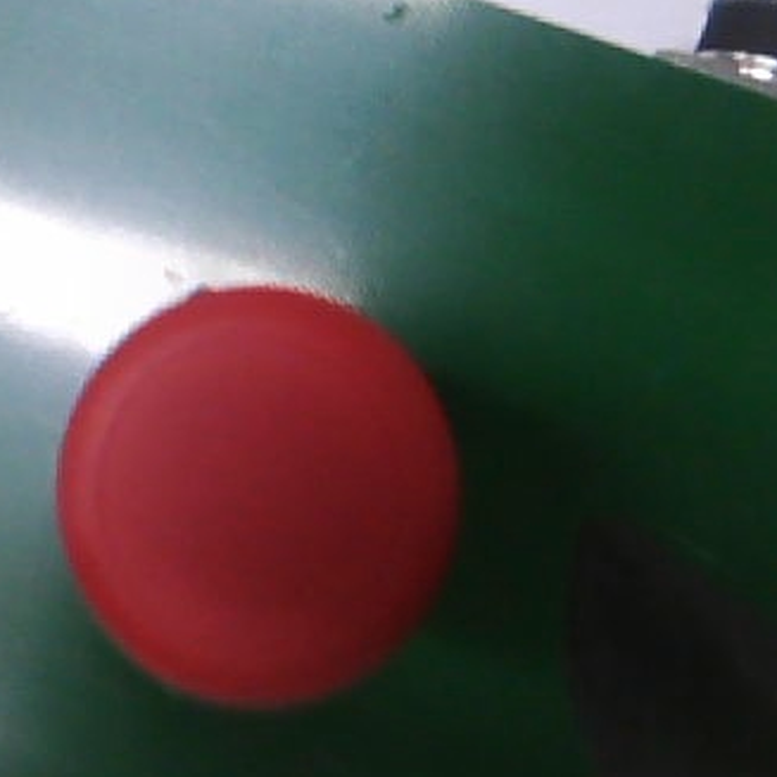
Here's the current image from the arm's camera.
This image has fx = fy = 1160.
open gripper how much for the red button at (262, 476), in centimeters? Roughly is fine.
Close to 4 centimeters.
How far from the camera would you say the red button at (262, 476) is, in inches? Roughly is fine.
It's roughly 5 inches from the lens.
